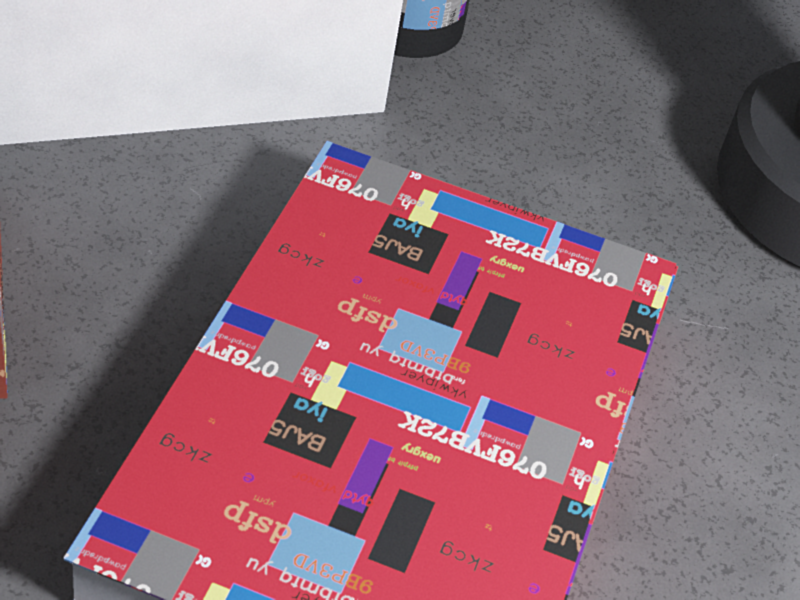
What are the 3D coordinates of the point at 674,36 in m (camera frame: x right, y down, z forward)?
(0.122, -0.117, 0.665)

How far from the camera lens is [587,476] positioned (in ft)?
1.501

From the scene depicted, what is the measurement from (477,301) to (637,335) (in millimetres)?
54

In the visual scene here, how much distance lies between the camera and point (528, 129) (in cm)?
60.9

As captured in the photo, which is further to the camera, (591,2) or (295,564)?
(591,2)

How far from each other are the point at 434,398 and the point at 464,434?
0.016 meters

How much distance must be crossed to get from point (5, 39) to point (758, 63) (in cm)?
32.5

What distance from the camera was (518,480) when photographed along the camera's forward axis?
1.486 ft

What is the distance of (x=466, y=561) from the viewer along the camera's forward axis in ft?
1.414

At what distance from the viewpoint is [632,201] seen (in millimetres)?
588

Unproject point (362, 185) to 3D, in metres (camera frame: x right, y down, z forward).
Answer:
(-0.013, -0.041, 0.531)

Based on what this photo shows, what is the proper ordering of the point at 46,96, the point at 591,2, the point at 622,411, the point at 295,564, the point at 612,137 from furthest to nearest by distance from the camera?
the point at 591,2
the point at 612,137
the point at 46,96
the point at 622,411
the point at 295,564

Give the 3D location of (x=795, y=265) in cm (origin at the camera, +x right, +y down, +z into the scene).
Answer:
(15.2, -1.3, 57.6)

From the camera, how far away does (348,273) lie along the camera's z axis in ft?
1.644

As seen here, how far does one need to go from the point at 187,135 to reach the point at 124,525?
0.201m

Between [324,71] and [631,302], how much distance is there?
156 millimetres

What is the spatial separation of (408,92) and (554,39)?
0.079 metres

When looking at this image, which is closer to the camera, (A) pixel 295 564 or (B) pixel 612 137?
(A) pixel 295 564

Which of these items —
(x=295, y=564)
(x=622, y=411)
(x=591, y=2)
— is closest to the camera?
(x=295, y=564)

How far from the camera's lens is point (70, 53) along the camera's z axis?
0.539 meters

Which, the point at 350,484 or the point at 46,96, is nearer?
the point at 350,484

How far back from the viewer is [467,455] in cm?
45.7

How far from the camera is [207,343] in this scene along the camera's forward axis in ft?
1.549
